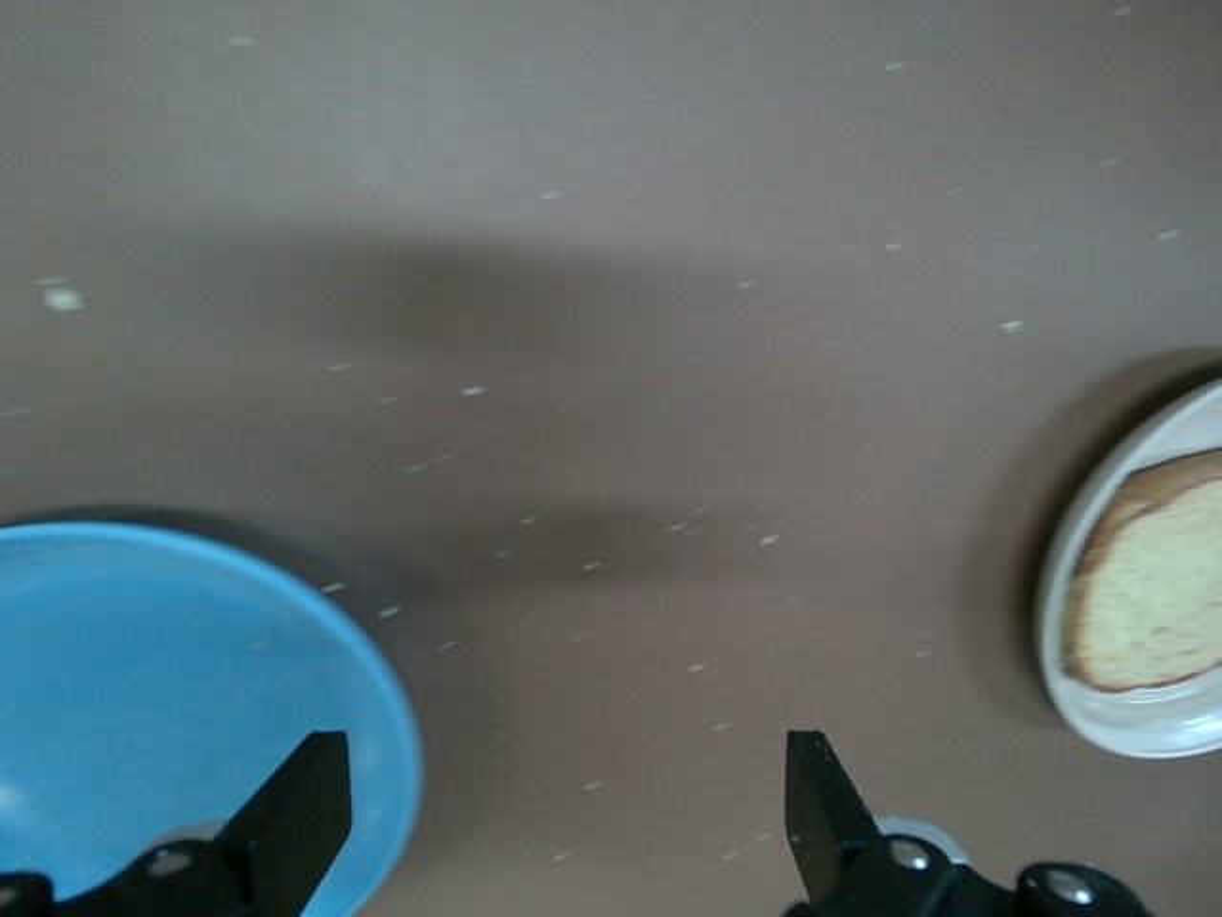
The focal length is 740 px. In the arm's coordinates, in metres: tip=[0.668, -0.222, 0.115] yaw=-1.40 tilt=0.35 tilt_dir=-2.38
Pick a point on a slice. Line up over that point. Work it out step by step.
Slice: pixel (1142, 610)
Where the gripper would land: (523, 514)
Offset right in the image ≈ 0.274 m
Offset up in the image ≈ -0.071 m
Image right, in the arm's axes = (cos(yaw), sin(yaw)) = (cos(-1.40), sin(-1.40)) = (0.170, -0.985)
Image up, in the arm's axes = (-sin(yaw), cos(yaw)) = (0.985, 0.170)
Move = offset right * image right + offset up * image up = 0.274 * (0.170, -0.985) + (-0.071) * (0.985, 0.170) = (-0.023, -0.282) m
Goal = tip + move = (0.668, -0.222) + (-0.023, -0.282) = (0.645, -0.504) m
Length of the move = sqrt((-0.023)^2 + (-0.282)^2) = 0.283 m
Lined up before moving (within 0.02 m)? 0.283 >= 0.02, so no
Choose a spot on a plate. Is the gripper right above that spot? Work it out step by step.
Plate: pixel (172, 663)
Where the gripper would land: (523, 514)
Offset right in the image ≈ -0.129 m
Offset up in the image ≈ -0.040 m
Image right, in the arm's axes = (cos(yaw), sin(yaw)) = (cos(-1.40), sin(-1.40)) = (0.170, -0.985)
Image up, in the arm's axes = (-sin(yaw), cos(yaw)) = (0.985, 0.170)
Move = offset right * image right + offset up * image up = -0.129 * (0.170, -0.985) + (-0.040) * (0.985, 0.170) = (-0.061, 0.120) m
Goal = tip + move = (0.668, -0.222) + (-0.061, 0.120) = (0.607, -0.102) m
Length of the move = sqrt((-0.061)^2 + 0.120^2) = 0.135 m
Lined up (within 0.02 m)? 0.135 >= 0.02, so no
